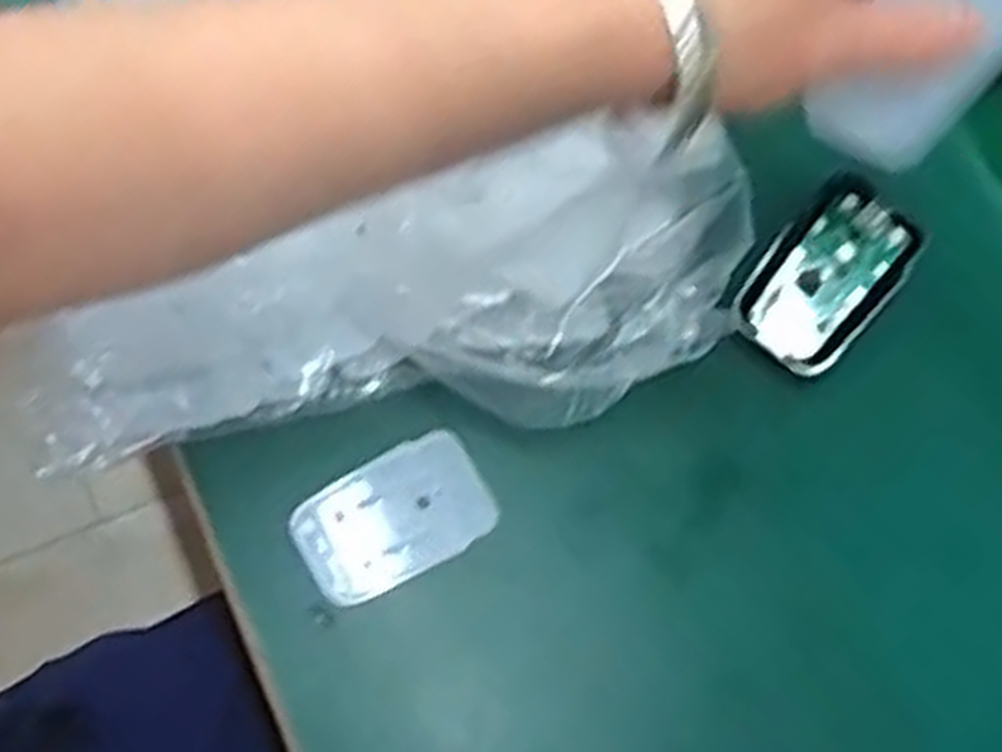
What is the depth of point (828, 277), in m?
0.439
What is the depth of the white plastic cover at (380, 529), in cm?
43.6
